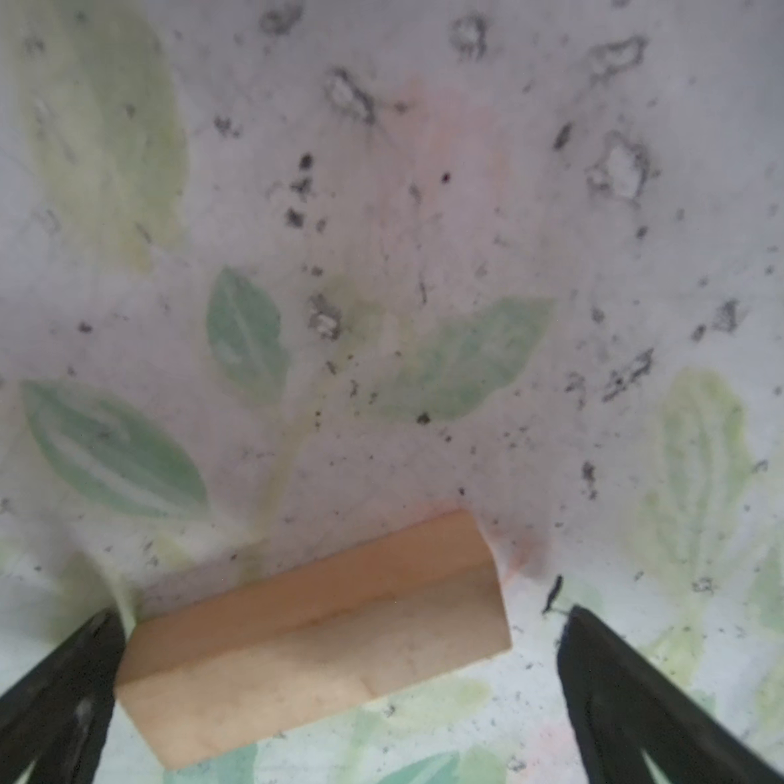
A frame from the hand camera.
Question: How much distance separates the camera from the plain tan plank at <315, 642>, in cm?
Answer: 8.6 cm.

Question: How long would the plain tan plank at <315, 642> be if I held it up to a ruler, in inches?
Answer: 2.9 in.

